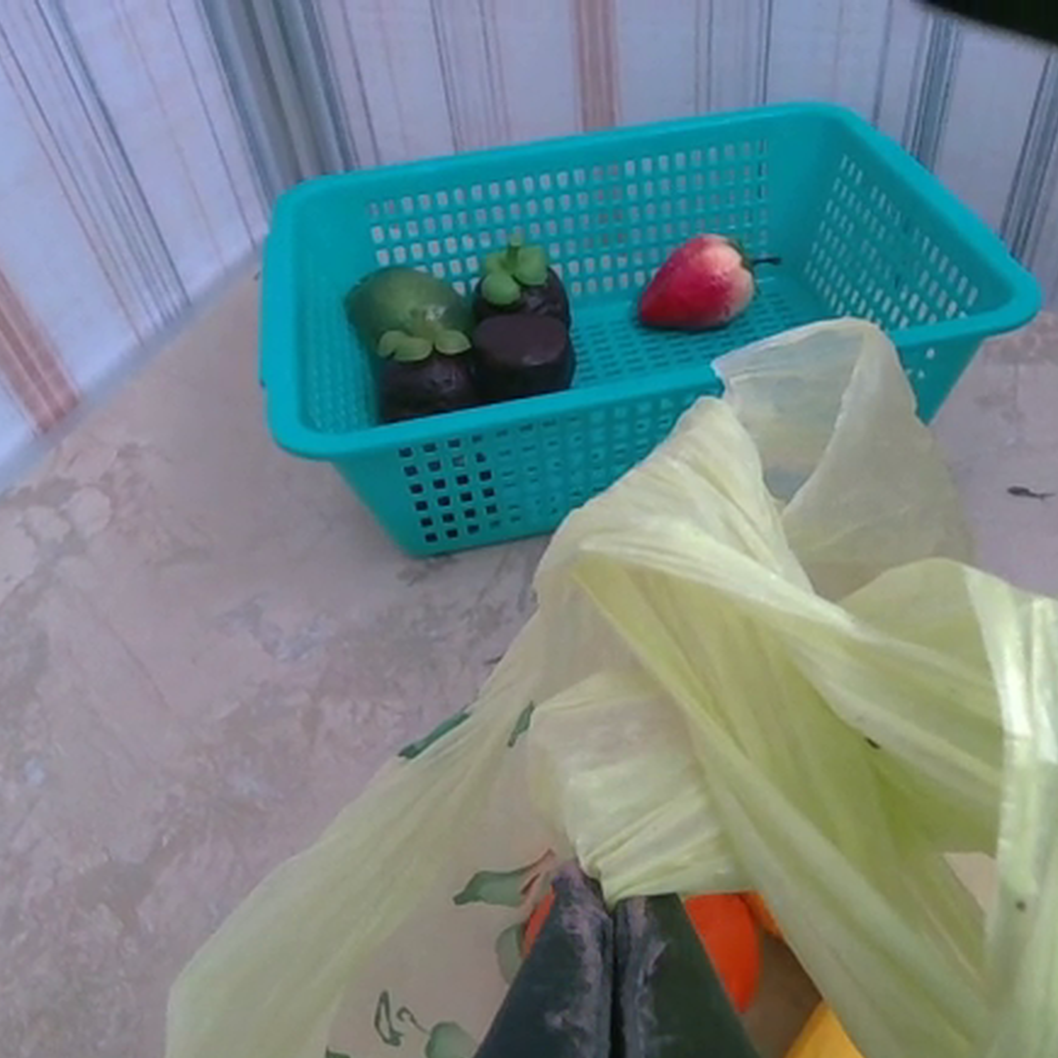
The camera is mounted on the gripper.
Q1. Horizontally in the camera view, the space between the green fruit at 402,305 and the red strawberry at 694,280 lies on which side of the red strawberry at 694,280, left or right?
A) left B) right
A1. A

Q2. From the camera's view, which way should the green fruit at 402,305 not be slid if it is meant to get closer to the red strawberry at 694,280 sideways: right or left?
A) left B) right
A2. A

